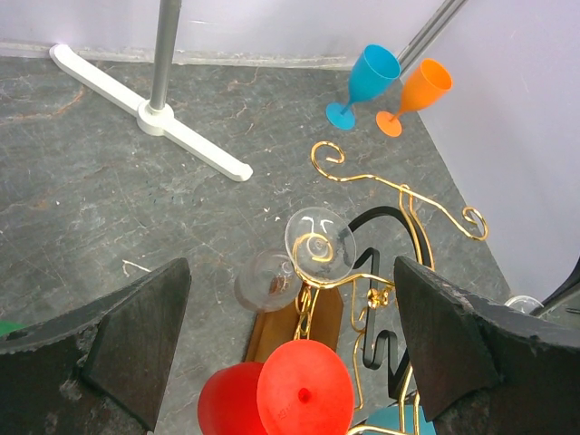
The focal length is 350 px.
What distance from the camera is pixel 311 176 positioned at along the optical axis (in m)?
0.69

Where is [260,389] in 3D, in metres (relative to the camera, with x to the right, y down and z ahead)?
(-0.024, 0.118, 0.242)

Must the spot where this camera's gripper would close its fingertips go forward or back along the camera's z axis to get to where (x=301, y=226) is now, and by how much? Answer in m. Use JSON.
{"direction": "forward", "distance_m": 0.155}

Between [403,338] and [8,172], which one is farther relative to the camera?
[403,338]

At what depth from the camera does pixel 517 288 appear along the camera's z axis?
0.81 metres

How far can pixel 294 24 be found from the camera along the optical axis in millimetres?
708

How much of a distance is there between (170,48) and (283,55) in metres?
0.37

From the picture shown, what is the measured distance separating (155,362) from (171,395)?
0.41m

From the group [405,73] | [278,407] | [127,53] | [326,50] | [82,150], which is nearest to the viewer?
[278,407]

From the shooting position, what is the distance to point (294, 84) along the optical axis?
78.2cm

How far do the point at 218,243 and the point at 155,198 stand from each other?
0.12 m

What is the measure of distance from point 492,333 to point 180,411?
47.7cm

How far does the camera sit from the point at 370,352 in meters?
0.35

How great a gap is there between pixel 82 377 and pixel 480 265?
84.9cm

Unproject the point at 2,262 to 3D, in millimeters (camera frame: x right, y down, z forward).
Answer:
(-368, 57, 438)

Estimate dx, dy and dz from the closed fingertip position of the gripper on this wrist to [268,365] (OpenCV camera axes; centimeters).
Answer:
(-1.7, 8.7, 10.1)

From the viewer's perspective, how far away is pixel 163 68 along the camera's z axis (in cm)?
49.4

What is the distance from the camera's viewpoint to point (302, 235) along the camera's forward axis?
30.4 centimetres

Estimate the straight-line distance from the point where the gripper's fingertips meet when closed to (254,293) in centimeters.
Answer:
24.9

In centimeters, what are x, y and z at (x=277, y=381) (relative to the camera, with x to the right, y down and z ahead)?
(-1.3, 11.5, 24.6)

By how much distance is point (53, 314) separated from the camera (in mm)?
438

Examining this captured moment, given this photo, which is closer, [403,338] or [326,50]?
[403,338]

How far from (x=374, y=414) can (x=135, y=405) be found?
0.43 m

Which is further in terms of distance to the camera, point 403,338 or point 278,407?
point 403,338

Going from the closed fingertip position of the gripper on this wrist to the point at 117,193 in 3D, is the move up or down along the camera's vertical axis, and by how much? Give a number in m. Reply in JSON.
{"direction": "up", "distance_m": 0.054}

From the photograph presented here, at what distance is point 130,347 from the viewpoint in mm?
95

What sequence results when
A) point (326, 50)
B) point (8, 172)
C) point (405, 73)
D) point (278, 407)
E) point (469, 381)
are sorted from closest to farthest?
point (469, 381), point (278, 407), point (8, 172), point (326, 50), point (405, 73)
